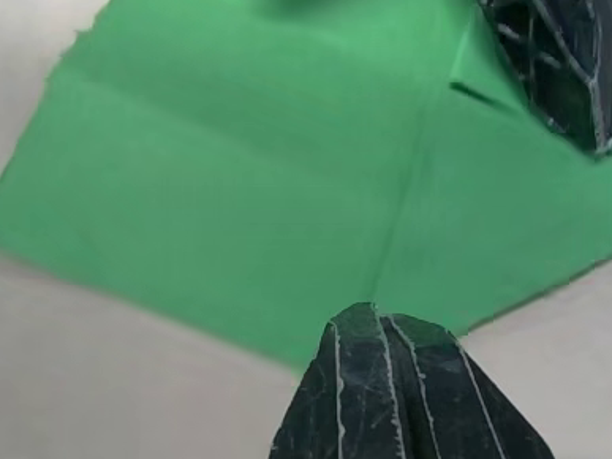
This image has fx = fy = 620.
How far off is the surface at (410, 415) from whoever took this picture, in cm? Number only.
6.7
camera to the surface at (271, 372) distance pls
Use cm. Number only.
12.4
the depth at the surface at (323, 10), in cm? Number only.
15.5
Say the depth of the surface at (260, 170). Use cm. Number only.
13.9
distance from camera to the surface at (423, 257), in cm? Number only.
13.4
